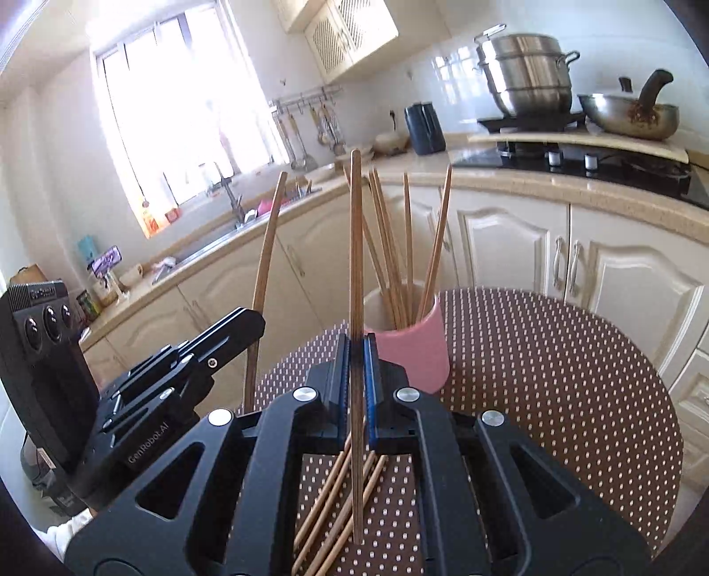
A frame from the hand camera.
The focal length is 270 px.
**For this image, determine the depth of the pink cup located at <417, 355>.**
The pink cup located at <417, 355> sits about 239 millimetres away.

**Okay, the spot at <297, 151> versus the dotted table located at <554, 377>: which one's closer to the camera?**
The dotted table located at <554, 377>.

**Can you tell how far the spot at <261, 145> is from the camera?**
Maybe 1427 millimetres.

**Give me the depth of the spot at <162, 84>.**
The depth is 1004 millimetres.

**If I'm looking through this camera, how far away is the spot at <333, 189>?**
I'd say 1018 millimetres.

